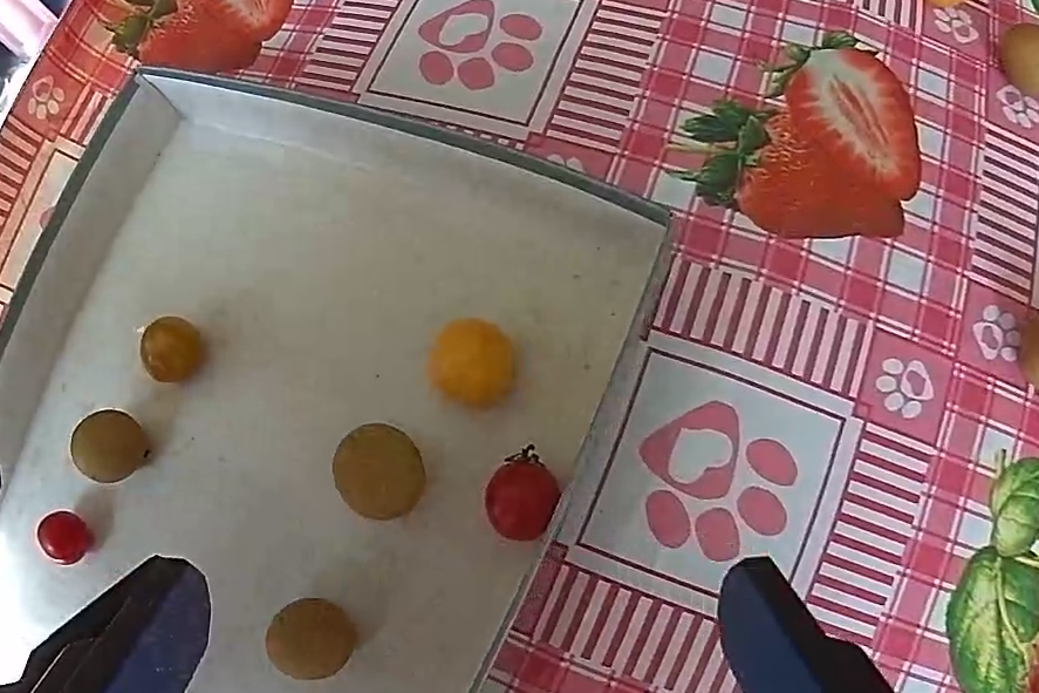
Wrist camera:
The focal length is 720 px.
Q: The red tomato at 521,493 is the target. Which way does the tray at 319,238 have to move in the image to reach it, right or left? Return JSON.
A: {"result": "right"}
Q: How must the red tomato at 521,493 translate in the camera frame (left/right, up/down, forward/back) to arrive where the round yellow fruit at 469,365 is? [inches] Positive means right and up and forward. Return JSON.
A: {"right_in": -0.6, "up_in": 1.3, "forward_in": 0.3}
Q: Is the round yellow fruit at 469,365 too wide for the jaws at an opening of 2 in? Return JSON.
A: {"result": false}
Q: To land on the red tomato at 521,493, should the tray at 319,238 move up or down on screen? Return JSON.
A: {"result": "down"}
